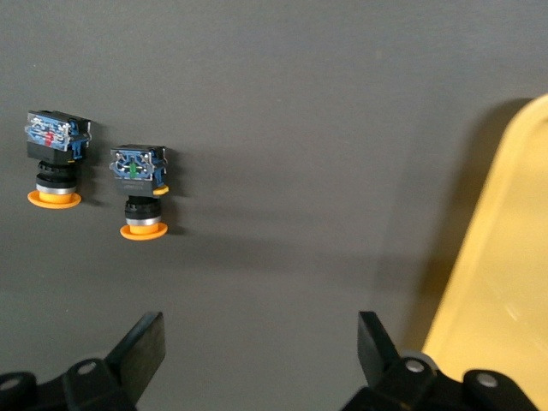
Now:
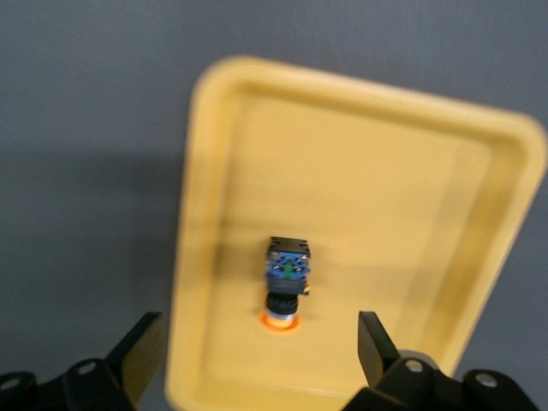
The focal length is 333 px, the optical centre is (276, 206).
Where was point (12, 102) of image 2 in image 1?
[297, 136]
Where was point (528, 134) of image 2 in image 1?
out of view
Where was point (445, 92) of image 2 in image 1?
out of view
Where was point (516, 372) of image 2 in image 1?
out of view
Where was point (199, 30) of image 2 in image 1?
[495, 62]
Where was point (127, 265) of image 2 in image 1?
[372, 284]
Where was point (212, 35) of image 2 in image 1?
[508, 66]
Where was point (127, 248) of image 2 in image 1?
[376, 269]
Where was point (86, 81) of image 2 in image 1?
[372, 115]
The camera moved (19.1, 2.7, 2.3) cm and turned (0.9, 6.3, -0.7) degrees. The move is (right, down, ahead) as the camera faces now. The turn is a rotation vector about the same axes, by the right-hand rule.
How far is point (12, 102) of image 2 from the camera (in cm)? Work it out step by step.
Match in image 1: (297, 136)
Lens distortion: small
With the camera's turn undone = (297, 136) rotated by (-0.9, -6.3, 0.7) degrees = (261, 142)
Shift in x = 261 − 12 = 249 px
Pixels from centre = 261 − 276 = -15 px
Depth = (focal length × move right − pixels from centre × move ahead) ÷ shift = (333 × 19.1 − (-15) × 2.3) ÷ 249 = (6360.3 − (-34.5)) ÷ 249 = 6394.8 ÷ 249 = 25.7 cm
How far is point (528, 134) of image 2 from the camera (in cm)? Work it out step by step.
Match in image 1: out of view, so can't triangulate
Depth by eye ≈ 24.4 cm
